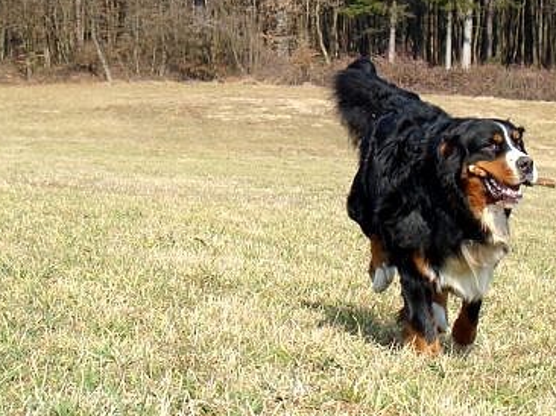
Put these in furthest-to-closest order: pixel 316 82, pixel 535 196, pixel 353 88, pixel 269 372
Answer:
1. pixel 316 82
2. pixel 535 196
3. pixel 353 88
4. pixel 269 372

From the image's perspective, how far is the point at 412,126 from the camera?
567cm

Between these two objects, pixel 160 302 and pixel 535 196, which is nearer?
pixel 160 302

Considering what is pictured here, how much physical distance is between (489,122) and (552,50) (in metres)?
46.0

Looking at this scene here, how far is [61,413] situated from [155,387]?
469mm

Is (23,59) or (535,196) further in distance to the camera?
(23,59)

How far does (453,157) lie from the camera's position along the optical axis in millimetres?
4835

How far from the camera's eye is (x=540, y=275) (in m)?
8.54

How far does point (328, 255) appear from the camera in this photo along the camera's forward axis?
879cm

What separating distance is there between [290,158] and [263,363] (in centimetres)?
2286

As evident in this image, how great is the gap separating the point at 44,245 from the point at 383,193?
150 inches

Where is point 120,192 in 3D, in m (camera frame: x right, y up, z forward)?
(-2.53, 0.26, 14.53)

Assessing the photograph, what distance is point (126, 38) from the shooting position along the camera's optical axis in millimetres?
44327

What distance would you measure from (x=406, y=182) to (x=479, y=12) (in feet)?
150

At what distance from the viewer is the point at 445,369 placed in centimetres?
458

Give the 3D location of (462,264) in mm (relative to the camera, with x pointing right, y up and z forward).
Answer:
(1018, -314, 4931)

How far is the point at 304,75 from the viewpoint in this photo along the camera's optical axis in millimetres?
41022

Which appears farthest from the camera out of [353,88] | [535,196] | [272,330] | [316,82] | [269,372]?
[316,82]

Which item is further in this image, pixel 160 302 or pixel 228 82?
pixel 228 82

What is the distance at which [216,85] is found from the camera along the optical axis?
128 feet

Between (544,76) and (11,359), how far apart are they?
4064 centimetres

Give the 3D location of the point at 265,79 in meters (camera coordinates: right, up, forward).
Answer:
(-0.59, 5.91, 41.03)

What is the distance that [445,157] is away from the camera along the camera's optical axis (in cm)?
488
